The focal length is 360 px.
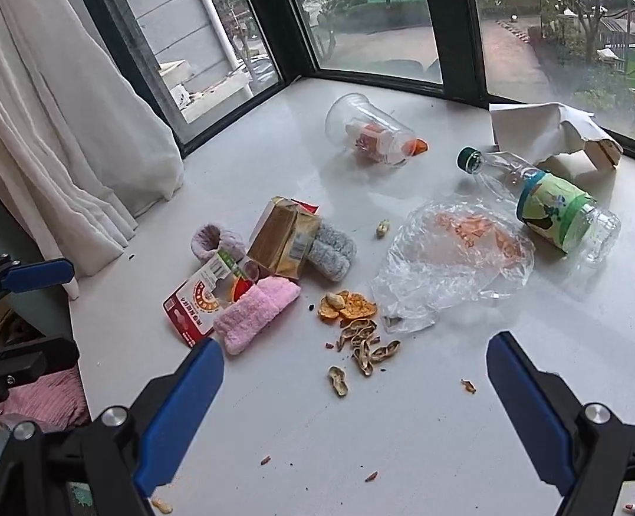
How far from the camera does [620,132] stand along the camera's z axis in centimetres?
37.2

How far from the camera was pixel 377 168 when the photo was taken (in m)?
0.531

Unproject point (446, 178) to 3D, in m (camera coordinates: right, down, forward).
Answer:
(0.175, -0.109, 0.465)

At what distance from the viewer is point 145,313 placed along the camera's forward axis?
0.504m

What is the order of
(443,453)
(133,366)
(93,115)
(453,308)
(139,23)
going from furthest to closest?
(139,23) → (93,115) → (133,366) → (453,308) → (443,453)

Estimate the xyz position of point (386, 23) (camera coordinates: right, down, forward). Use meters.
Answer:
(0.125, -0.461, 0.593)

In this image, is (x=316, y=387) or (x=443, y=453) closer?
(x=443, y=453)

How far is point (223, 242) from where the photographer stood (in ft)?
1.561

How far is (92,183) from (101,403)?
1.332 ft

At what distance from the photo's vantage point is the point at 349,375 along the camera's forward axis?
1.112ft

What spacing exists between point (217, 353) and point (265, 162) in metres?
0.584

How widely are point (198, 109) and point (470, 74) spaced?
2.084 ft

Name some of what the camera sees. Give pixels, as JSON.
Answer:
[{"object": "white sheer curtain", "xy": [33, 91]}]

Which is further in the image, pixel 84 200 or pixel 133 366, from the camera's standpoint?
pixel 84 200

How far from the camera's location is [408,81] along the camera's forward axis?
661 mm

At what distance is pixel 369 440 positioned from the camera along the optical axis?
29.1 cm

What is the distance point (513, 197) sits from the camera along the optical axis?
357 millimetres

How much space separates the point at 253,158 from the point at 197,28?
386 millimetres
